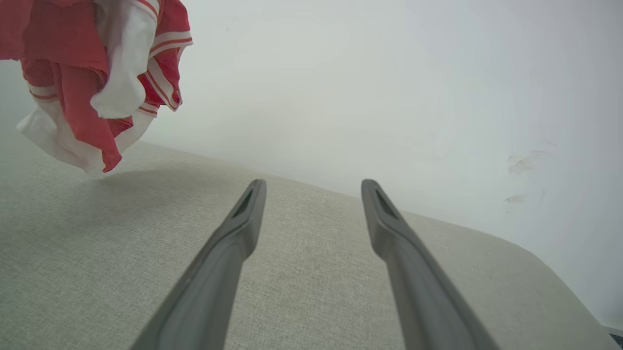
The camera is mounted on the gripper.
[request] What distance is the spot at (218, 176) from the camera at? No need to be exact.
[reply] 42 cm
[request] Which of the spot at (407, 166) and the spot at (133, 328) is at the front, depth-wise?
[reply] The spot at (133, 328)
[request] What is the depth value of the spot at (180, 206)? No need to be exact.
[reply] 32 cm
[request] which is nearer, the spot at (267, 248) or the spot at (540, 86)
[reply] The spot at (267, 248)
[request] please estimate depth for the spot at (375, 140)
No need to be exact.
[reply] 58 cm
